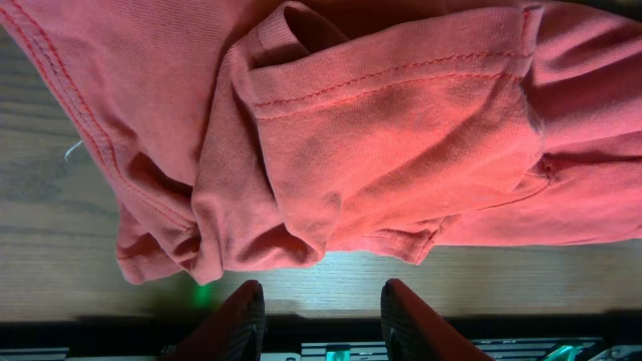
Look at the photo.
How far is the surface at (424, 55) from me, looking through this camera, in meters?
about 0.125 m
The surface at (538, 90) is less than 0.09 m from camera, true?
no
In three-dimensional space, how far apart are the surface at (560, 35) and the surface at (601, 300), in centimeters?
about 30.5 cm
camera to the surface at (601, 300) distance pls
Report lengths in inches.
about 12.3 in
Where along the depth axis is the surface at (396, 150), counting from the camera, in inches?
about 5.7 in
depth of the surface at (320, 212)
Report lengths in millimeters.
about 159 mm
